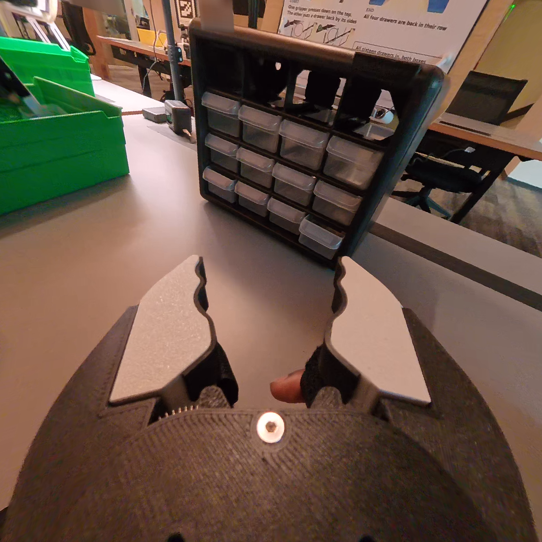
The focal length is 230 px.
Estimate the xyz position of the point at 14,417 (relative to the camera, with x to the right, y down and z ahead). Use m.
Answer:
(-0.178, 0.102, 0.158)

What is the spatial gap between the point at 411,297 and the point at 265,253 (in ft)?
0.680

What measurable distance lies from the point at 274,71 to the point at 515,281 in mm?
477

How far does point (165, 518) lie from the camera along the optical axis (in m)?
0.038

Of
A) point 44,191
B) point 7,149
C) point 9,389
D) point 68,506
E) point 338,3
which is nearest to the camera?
point 68,506

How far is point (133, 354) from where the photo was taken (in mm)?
70

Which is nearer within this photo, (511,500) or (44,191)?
(511,500)

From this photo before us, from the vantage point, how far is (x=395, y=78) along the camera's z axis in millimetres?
175

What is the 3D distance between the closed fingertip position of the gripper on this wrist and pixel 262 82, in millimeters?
249

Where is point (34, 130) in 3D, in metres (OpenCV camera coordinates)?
(-0.285, -0.169, 0.273)

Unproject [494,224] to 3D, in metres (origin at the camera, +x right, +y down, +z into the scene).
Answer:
(2.188, -0.451, 2.224)

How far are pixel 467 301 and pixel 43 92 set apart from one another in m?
0.773

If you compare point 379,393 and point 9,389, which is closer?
point 379,393

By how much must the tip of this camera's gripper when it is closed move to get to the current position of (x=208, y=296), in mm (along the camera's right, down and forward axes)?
(-70, 37, 111)

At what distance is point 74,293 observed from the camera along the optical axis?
0.231 metres

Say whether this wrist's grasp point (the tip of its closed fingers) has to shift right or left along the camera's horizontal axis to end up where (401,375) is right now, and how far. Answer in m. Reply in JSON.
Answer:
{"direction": "right", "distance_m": 0.037}

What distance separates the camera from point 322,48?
19.4 centimetres

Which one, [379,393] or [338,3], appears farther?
[338,3]

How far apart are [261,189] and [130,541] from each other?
32.3 cm

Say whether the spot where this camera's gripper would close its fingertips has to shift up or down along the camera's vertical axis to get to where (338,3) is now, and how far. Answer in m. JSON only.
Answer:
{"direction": "up", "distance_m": 0.387}

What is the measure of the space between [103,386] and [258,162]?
0.289m

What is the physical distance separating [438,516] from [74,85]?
3.050ft

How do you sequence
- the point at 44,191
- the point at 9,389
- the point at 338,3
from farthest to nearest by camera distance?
the point at 338,3, the point at 44,191, the point at 9,389

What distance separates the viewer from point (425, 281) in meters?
0.335

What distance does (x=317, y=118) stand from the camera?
244 mm

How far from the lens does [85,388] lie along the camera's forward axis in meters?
0.061

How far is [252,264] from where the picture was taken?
0.992 ft
